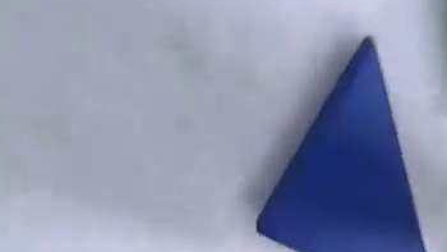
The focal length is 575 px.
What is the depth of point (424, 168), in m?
0.130
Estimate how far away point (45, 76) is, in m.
0.123
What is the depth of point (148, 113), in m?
0.125
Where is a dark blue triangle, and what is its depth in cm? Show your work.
Position in the image: (354, 197)
Endpoints: (263, 210), (406, 175)
Size in the image = sqrt((406 - 263)^2 + (210 - 175)^2) = 147 px
Actual size: about 3.3 cm
Depth = focal length * actual size / size in the image = 575 * 3.3 / 147 = 12.9 cm
